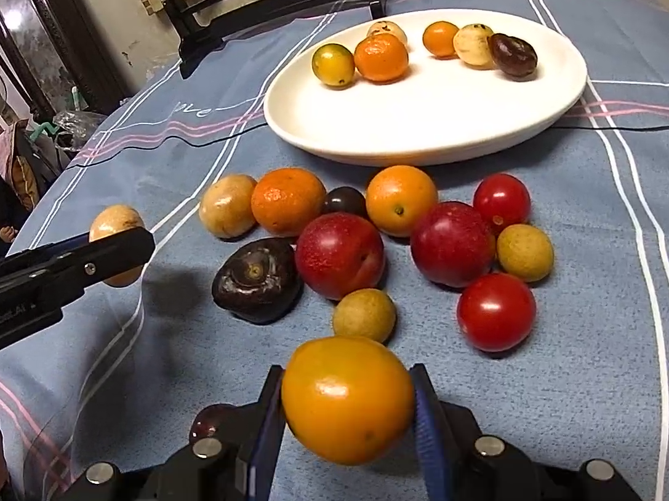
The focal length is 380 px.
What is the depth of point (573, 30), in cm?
27.5
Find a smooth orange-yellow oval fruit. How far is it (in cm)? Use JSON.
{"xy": [348, 399], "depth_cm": 9.4}
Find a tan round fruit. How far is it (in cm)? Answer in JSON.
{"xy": [226, 204], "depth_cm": 22.7}
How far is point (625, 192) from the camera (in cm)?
16.8
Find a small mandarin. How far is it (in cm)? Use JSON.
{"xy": [380, 58], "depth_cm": 27.3}
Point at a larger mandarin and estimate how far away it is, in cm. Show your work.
Position in the image: (287, 202)
Endpoints: (260, 226), (313, 173)
Size in pixels = sqrt((313 - 260)^2 + (226 - 173)^2) = 75 px
Physical size ≈ 4.3 cm
Distance from the camera = focal length * physical size / size in pixels = 380 * 4.3 / 75 = 21.8 cm
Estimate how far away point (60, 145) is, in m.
1.100
